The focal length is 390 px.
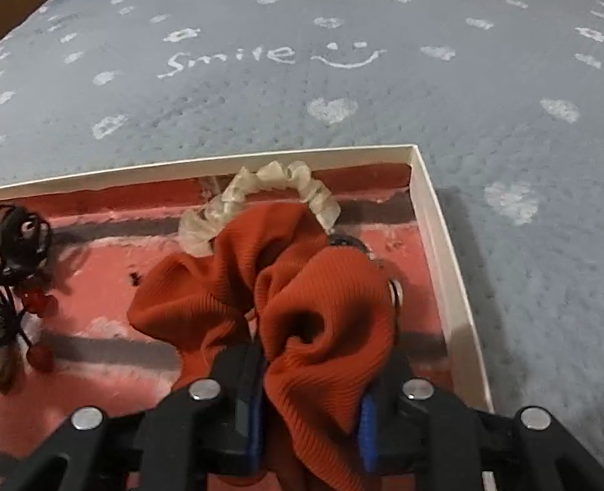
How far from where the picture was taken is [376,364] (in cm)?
7.9

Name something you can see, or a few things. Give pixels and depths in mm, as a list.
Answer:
- tray (442, 234): 168 mm
- orange scrunchie (282, 306): 87 mm

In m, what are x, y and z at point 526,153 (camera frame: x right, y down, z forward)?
(0.163, -0.064, 0.246)

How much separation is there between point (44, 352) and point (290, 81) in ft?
0.96

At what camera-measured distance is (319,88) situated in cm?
32.2

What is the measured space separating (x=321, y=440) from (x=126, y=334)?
0.14 meters

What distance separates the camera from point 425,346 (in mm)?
169

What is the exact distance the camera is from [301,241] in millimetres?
119

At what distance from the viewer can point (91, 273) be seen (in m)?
0.21

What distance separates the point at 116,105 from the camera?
1.143 feet

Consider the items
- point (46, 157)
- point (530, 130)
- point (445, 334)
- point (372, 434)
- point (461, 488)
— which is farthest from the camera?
point (46, 157)

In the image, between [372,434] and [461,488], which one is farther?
[372,434]

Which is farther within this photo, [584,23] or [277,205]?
[584,23]

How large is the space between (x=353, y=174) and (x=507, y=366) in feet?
0.43

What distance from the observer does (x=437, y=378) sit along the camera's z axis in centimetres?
15.8

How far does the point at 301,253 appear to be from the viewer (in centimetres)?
11.4

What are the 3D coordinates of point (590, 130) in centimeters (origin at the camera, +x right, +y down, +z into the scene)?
(24.6, -9.2, 25.6)

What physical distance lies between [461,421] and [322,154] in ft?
0.55
